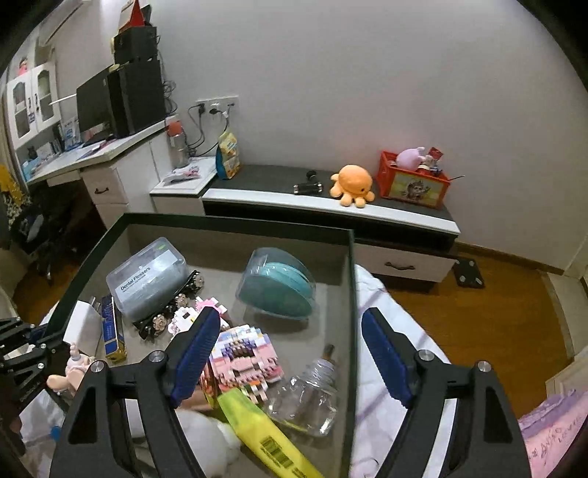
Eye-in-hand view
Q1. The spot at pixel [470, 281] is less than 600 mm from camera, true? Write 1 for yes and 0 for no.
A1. 0

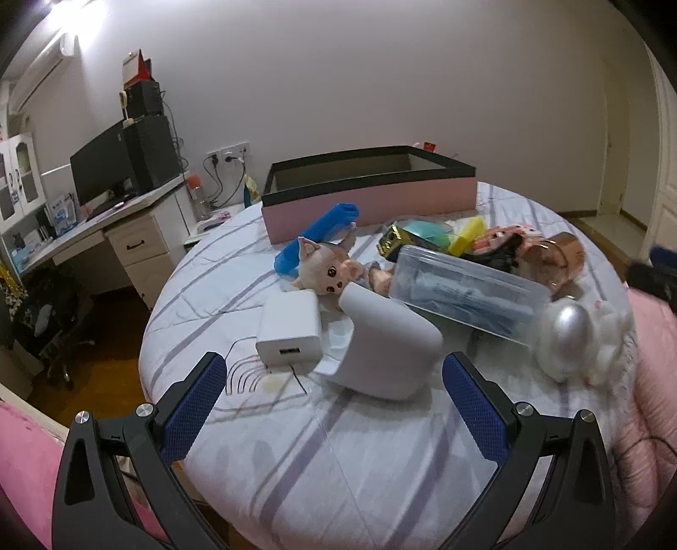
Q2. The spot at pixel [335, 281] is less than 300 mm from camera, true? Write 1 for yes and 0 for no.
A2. 1

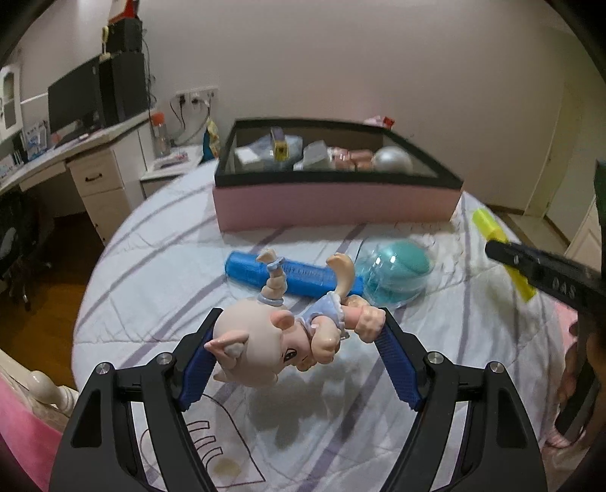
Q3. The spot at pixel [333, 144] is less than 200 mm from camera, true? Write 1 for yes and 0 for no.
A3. 0

